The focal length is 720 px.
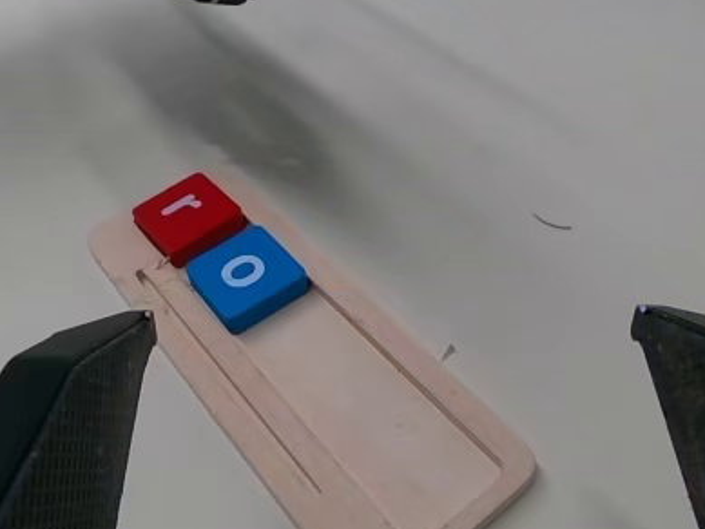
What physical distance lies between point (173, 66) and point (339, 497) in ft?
0.77

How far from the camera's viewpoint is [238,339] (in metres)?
0.23

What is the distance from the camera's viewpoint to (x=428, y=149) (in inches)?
11.23

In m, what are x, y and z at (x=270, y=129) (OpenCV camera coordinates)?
(-0.035, -0.057, 0.302)

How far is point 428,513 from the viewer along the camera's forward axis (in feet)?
0.60

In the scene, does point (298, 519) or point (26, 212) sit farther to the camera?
point (26, 212)

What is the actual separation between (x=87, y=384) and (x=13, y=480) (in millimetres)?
17

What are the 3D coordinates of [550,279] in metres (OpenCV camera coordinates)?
(0.064, 0.005, 0.234)

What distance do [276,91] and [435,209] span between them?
104 millimetres

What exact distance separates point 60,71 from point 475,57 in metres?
0.20

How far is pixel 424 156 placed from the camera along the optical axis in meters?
0.28

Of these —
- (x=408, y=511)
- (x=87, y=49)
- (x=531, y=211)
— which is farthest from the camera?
(x=87, y=49)

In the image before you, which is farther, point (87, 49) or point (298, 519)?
point (87, 49)

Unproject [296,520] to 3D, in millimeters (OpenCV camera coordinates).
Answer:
(-15, 67, 186)

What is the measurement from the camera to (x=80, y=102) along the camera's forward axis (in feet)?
1.07

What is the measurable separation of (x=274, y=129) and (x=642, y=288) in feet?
0.52

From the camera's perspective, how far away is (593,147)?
0.915 ft

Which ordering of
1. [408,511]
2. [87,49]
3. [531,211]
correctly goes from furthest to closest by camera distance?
1. [87,49]
2. [531,211]
3. [408,511]

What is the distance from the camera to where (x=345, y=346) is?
224 mm

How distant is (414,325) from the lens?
0.743 feet

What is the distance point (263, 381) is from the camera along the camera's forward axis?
0.22 meters

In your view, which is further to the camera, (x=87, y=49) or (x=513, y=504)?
(x=87, y=49)

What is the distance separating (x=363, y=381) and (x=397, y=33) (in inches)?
7.71
